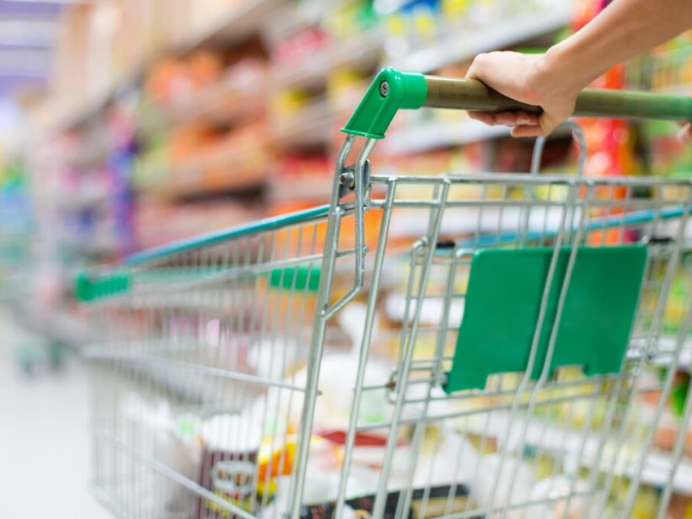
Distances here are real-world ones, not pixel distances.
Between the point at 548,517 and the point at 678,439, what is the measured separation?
0.38 metres

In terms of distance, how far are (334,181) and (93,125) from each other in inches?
296

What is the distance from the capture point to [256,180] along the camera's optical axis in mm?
4468

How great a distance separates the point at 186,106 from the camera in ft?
16.3

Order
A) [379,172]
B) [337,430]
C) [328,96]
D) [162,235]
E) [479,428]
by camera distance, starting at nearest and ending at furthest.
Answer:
[337,430]
[479,428]
[379,172]
[328,96]
[162,235]

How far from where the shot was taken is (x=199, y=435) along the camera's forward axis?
133cm

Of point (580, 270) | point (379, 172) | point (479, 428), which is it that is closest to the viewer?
point (580, 270)

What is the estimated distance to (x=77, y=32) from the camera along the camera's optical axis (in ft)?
25.0

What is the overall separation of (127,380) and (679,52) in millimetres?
1500

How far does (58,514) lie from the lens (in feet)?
8.37

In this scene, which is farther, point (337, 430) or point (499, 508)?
point (337, 430)

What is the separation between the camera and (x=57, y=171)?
886cm

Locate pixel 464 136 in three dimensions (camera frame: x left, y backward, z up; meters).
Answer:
(-0.41, -2.55, 0.42)

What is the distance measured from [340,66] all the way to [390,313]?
1346 mm

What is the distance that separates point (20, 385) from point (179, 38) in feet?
8.31

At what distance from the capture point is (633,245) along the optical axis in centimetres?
109

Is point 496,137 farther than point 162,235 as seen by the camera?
No

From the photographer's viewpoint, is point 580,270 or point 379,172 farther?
point 379,172

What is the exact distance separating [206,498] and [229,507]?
6.1 inches

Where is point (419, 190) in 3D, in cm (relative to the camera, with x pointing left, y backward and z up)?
(-28, -281, 26)

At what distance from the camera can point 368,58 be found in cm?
328

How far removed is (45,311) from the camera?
7.62 meters

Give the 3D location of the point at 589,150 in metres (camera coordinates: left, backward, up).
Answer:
(-0.65, -1.98, 0.29)
